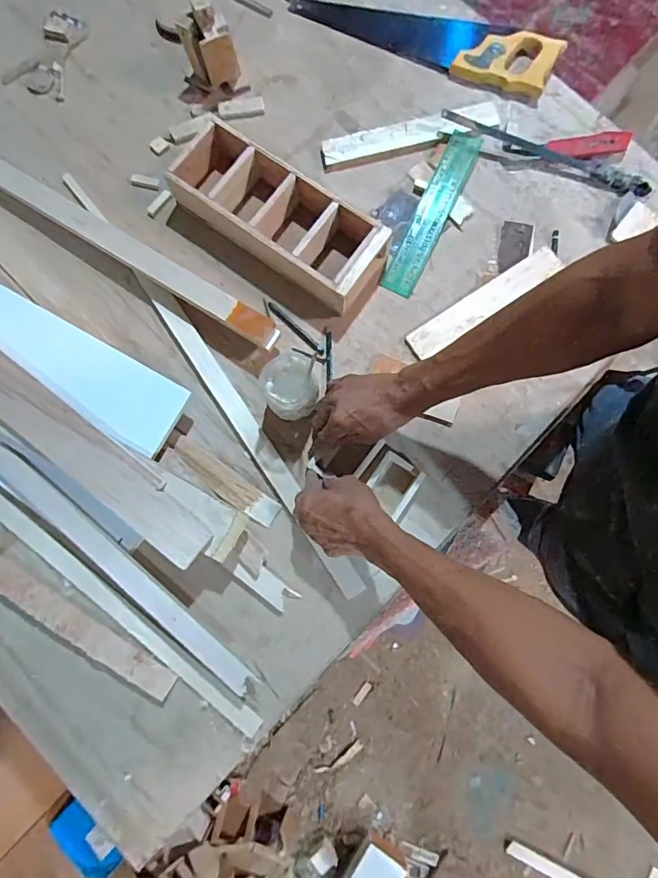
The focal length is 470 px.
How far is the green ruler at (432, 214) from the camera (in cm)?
66.8
